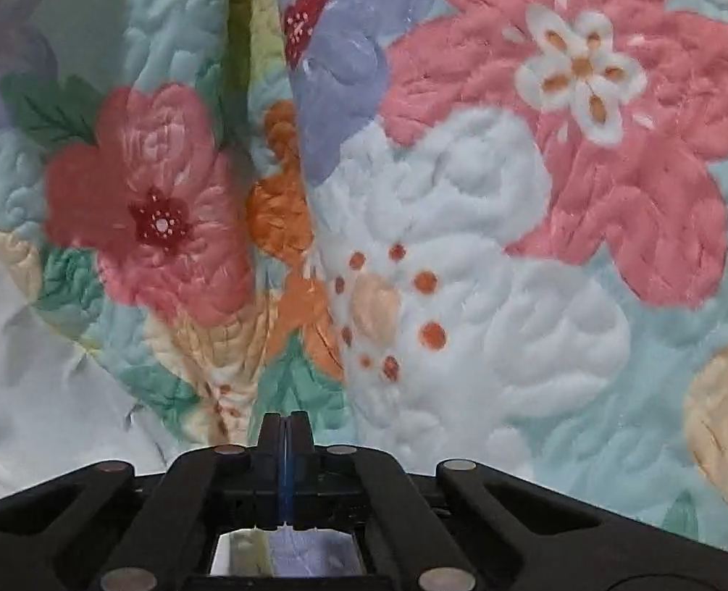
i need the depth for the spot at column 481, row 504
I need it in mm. 80 mm
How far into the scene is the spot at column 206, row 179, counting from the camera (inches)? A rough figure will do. 11 in
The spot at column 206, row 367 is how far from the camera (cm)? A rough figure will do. 31 cm
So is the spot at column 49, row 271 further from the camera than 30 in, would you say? No
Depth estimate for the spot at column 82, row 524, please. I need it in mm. 61 mm
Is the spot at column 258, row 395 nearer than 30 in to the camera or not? Yes
